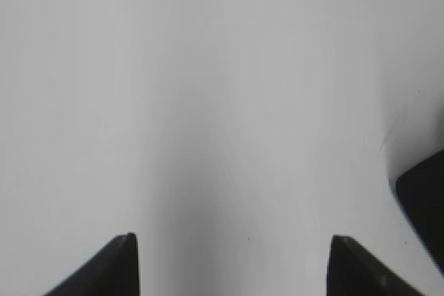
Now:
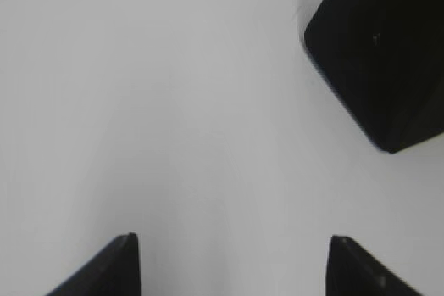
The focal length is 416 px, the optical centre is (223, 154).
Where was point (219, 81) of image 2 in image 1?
[299, 250]
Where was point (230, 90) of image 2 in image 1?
[312, 261]
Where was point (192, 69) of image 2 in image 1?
[270, 233]
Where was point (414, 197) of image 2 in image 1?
out of view
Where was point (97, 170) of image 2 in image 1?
out of view
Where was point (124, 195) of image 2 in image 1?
out of view
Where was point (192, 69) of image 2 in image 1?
[270, 235]
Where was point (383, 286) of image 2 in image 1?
on the gripper
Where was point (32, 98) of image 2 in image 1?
hidden
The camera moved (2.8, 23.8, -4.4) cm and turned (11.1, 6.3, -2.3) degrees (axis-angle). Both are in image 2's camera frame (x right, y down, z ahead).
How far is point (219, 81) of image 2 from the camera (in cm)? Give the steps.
Match in image 1: (299, 250)
Lens distortion: small
Without the rotation = (299, 250) rotated by (-11.1, -6.3, 2.3) degrees = (250, 340)
Shift in y = 340 − 81 = 259 px
Pixels from centre = 340 − 154 = 186 px
Depth = (focal length × move down − pixels from centre × move ahead) ÷ shift = (416 × 23.8 − 186 × (-4.4)) ÷ 259 = (9900.8 − (-818.4)) ÷ 259 = 10719.2 ÷ 259 = 41.4 cm
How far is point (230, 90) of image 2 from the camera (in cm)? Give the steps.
Match in image 1: (312, 261)
Lens distortion: small
Without the rotation = (312, 261) rotated by (-11.1, -6.3, 2.3) degrees = (263, 353)
Shift in y = 353 − 90 = 263 px
Pixels from centre = 353 − 154 = 199 px
Depth = (focal length × move down − pixels from centre × move ahead) ÷ shift = (416 × 23.8 − 199 × (-4.4)) ÷ 263 = (9900.8 − (-875.6)) ÷ 263 = 10776.4 ÷ 263 = 41.0 cm
